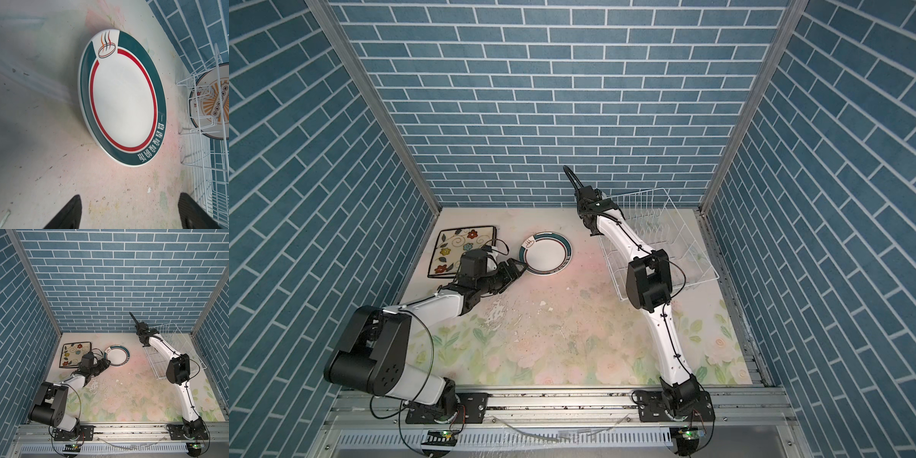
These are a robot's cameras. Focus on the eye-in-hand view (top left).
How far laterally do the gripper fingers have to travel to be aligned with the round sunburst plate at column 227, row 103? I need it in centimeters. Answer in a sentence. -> I need to move sideways to line up with the round sunburst plate at column 227, row 103, and the move is 26.2cm to the right.
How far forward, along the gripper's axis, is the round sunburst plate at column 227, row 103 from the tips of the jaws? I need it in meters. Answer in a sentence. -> The approach-axis offset between the TCP and the round sunburst plate at column 227, row 103 is 0.269m.
